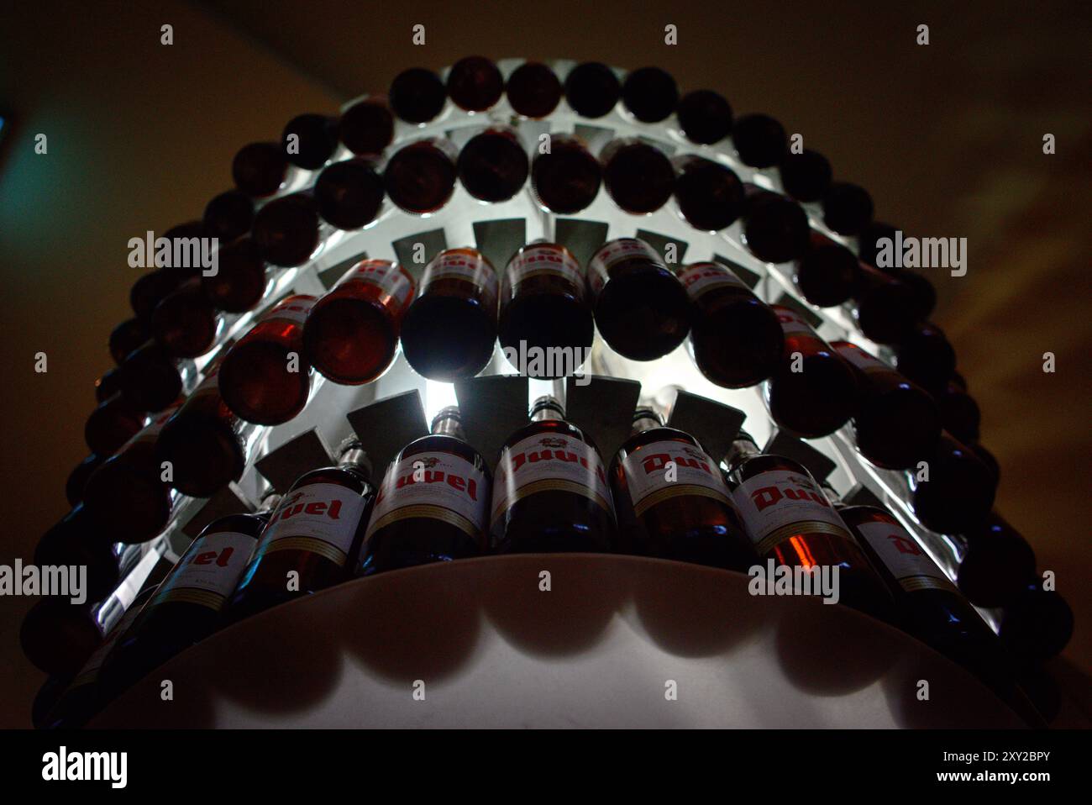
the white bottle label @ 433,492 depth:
532 millimetres
